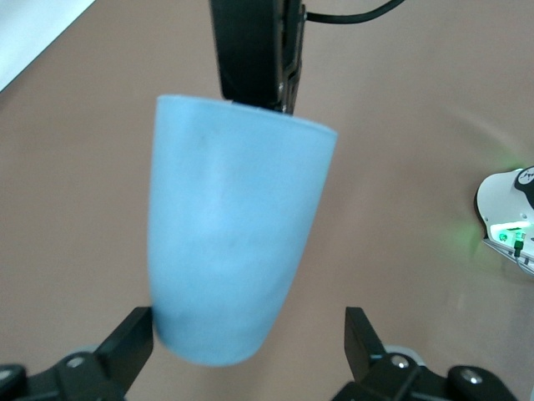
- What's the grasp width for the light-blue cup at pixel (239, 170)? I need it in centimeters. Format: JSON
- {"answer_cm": 6.7}
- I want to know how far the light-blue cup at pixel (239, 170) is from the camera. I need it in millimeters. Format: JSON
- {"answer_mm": 113}
